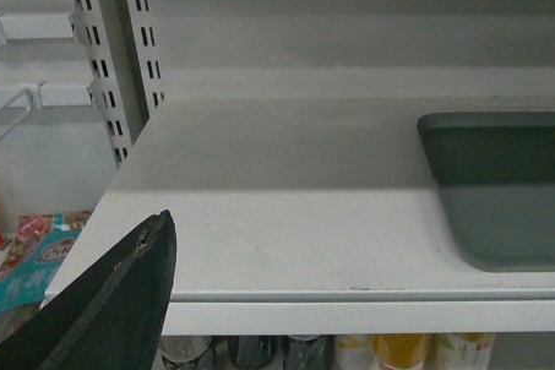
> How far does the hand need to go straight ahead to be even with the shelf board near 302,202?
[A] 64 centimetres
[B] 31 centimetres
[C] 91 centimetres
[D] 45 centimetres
B
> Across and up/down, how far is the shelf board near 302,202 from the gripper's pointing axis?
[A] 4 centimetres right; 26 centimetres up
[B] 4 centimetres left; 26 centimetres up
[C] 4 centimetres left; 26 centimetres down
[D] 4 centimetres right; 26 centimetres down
C
